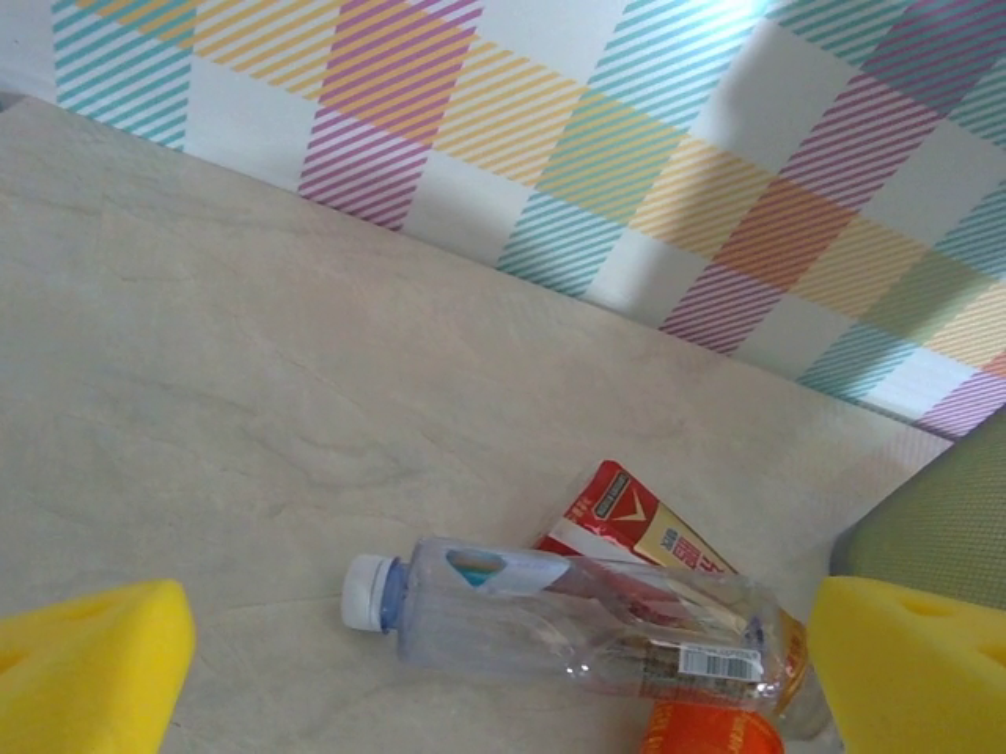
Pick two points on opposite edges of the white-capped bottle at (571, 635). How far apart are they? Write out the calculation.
Real span ≈ 5.0 cm
Opposite edges: (565, 681), (582, 557)
Apparent span = √((582 - 565)² + (681 - 557)²) = 125 px
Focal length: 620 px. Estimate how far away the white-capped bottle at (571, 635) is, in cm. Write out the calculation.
Distance from the camera = focal length × real span / apparent span = 620 × 5.0 / 125 = 24.8 cm
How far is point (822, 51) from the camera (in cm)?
43.0
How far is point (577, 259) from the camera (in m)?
0.544
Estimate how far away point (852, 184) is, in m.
0.499
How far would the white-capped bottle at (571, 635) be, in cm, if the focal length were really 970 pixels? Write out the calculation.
Distance from the camera = focal length × real span / apparent span = 970 × 5.0 / 125 = 38.8 cm
